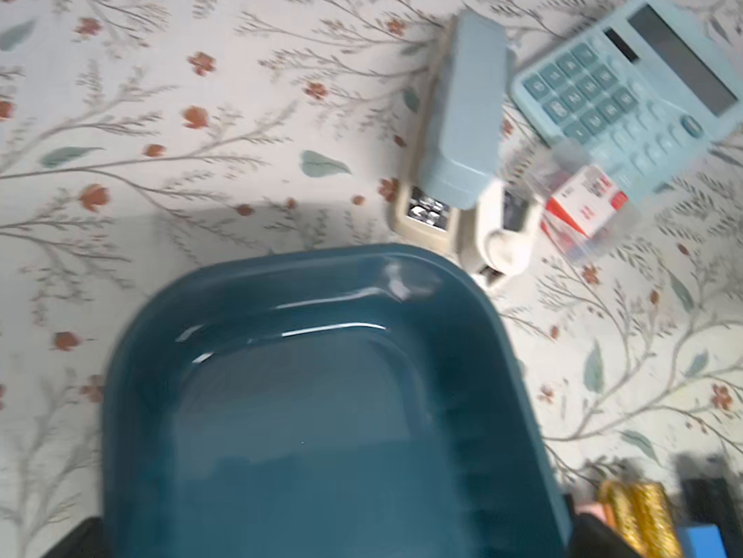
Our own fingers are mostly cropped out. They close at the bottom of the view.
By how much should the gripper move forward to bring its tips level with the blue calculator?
11.9 inches
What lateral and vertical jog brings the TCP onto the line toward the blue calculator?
8.8 inches to the right, 1.9 inches up
